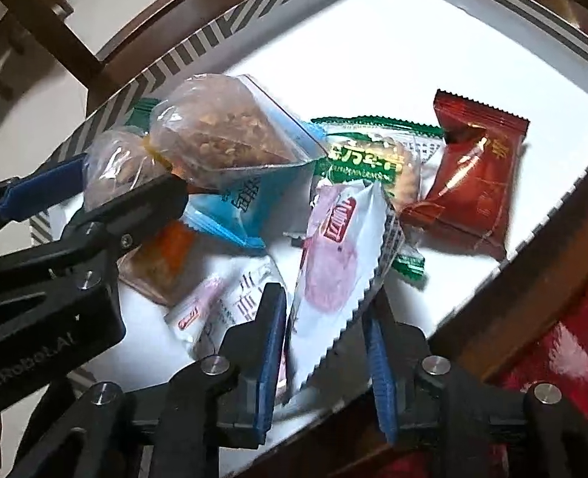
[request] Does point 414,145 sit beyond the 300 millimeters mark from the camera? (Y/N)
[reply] N
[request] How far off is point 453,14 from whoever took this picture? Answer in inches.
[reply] 8.1 inches
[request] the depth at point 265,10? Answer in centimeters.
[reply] 22.4 centimeters
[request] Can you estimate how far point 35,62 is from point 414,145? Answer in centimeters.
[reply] 171.6 centimeters
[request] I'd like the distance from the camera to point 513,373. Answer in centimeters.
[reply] 14.9 centimeters
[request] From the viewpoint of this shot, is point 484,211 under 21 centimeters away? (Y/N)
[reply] Y
